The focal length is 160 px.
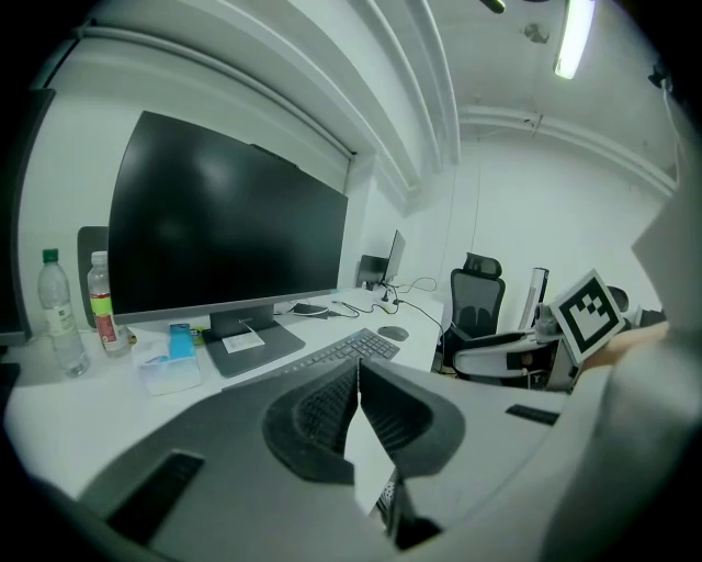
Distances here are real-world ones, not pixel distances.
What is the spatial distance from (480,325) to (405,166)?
5.397ft

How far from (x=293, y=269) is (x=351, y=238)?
83.6 centimetres

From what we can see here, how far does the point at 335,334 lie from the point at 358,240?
2.578 feet

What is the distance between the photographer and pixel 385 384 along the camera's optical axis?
0.079 meters

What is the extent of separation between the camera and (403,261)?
6.593 feet

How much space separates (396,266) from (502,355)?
1385mm

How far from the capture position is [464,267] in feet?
3.892

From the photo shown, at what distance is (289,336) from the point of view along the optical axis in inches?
16.52

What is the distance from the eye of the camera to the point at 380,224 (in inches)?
53.67

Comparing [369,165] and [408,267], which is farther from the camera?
[408,267]

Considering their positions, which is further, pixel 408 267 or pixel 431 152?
pixel 408 267

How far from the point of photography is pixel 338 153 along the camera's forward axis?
3.343 ft

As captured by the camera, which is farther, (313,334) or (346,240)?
(346,240)

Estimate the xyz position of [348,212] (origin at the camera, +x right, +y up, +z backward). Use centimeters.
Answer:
(-5.4, 49.9, -117.2)

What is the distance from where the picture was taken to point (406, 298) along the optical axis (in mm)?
1215

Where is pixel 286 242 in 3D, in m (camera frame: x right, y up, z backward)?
(-0.157, 0.086, -0.358)

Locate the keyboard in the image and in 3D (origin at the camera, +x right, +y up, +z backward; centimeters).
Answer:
(350, 349), at (-1.3, -17.6, -39.8)

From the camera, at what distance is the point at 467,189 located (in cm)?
167.4
